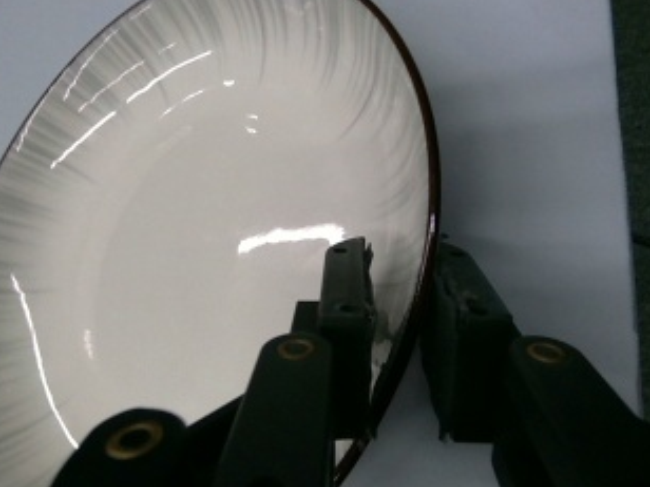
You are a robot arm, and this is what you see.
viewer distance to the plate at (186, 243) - 168 millimetres
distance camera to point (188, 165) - 177 millimetres
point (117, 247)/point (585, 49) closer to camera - Point (585, 49)
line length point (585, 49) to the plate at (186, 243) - 139 millimetres
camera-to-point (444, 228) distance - 125 millimetres
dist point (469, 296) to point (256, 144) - 110 millimetres
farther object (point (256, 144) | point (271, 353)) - Point (256, 144)
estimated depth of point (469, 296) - 72 millimetres
